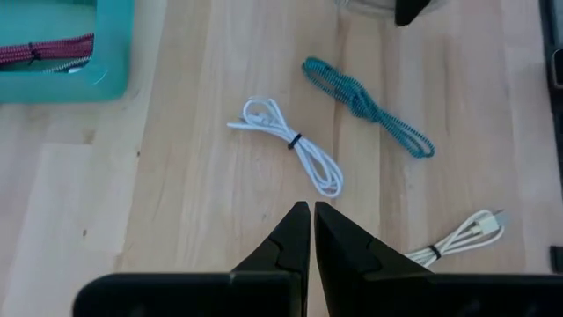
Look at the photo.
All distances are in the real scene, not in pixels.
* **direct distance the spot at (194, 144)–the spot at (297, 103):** 11.2 centimetres.
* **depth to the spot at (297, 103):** 29.3 centimetres.
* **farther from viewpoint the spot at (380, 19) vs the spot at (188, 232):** The spot at (380, 19).
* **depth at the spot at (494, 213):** 27.8 centimetres.
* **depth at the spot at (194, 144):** 28.0 centimetres.
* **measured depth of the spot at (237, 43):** 30.5 centimetres.
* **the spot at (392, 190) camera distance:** 27.8 centimetres.
